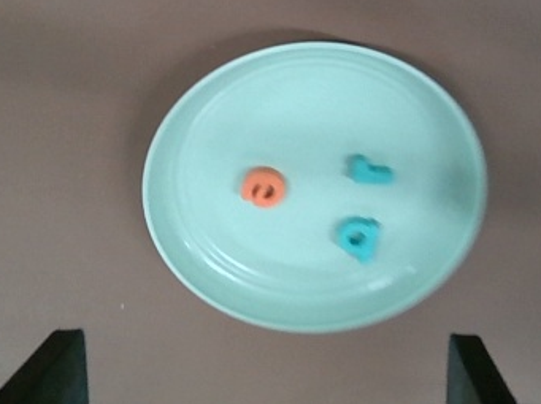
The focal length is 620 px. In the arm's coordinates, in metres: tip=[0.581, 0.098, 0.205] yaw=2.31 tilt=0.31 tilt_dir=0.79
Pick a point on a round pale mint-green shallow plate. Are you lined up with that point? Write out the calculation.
Round pale mint-green shallow plate: pixel (297, 106)
Where the gripper would land: (283, 83)
Offset right in the picture: about 0.007 m
Offset up in the picture: about -0.016 m
Picture right, in the arm's axes = (cos(yaw), sin(yaw)) = (cos(2.31), sin(2.31)) = (-0.674, 0.739)
Picture up, in the arm's axes = (-sin(yaw), cos(yaw)) = (-0.739, -0.674)
Move = offset right * picture right + offset up * picture up = 0.007 * (-0.674, 0.739) + (-0.016) * (-0.739, -0.674) = (0.007, 0.016) m
Goal = tip + move = (0.581, 0.098) + (0.007, 0.016) = (0.588, 0.114) m
Distance to move = sqrt(0.007^2 + 0.016^2) = 0.017 m
Lined up (within 0.02 m)? 0.017 < 0.02, so yes
